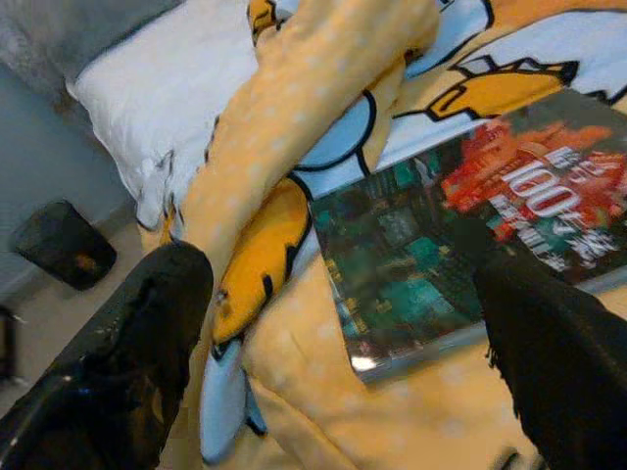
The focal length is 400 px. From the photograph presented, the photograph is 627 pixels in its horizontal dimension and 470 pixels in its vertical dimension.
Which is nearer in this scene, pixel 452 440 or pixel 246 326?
pixel 452 440

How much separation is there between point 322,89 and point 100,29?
3.389ft

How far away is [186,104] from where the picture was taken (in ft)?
1.995

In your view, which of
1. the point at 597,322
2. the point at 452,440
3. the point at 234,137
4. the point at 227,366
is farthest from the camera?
the point at 234,137

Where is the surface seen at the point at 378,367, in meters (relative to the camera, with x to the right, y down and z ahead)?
(0.033, 0.070, 0.203)

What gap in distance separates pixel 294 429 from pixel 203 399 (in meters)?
0.079

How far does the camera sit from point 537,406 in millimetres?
79

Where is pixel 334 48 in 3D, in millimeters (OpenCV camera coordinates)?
(16, -143, 311)

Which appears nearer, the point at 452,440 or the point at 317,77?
the point at 452,440

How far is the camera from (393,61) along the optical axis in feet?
1.094

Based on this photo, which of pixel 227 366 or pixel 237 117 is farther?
pixel 237 117

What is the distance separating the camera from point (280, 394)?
9.34 inches

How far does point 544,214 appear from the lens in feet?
0.709

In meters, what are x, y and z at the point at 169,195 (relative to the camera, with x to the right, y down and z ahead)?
(-0.156, -0.039, 0.432)

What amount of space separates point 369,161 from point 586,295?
9.56 inches

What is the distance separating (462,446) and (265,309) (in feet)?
0.450

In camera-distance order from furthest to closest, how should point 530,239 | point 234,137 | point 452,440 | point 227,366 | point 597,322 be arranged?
point 234,137 → point 227,366 → point 530,239 → point 452,440 → point 597,322

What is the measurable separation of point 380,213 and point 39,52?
1.215 meters

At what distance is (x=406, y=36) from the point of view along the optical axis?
0.335 meters

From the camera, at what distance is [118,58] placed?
39.65 inches

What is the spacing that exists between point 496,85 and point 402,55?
84mm

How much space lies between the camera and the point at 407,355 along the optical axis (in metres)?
0.200

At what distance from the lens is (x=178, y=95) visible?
0.652 metres
